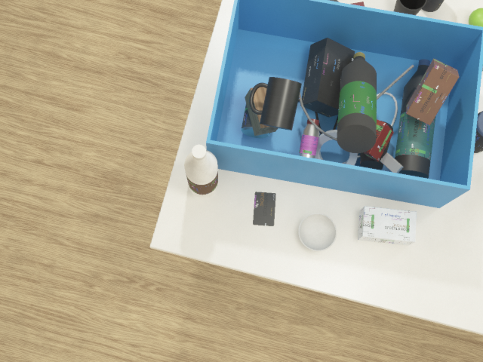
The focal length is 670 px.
Looking at pixel 259,353 and the box at pixel 324,76, what sits nearer the lens is the box at pixel 324,76.
From the viewpoint of this photo, the bottle at pixel 201,172 is 1.49 m away.
Along the camera's viewing axis, pixel 359,309 is 2.55 m out.
Seen from the camera, pixel 270,142 lies at a depth of 1.73 m.
The photo places pixel 482,119 at a depth of 1.63 m.
Taking depth into account, the box at pixel 324,76 and the bottle at pixel 201,172 are 0.42 m apart.
Seen from the camera, pixel 335,179 lies at a depth of 1.61 m.
Looking at pixel 85,268 and pixel 432,205, the camera sits closer to pixel 432,205.
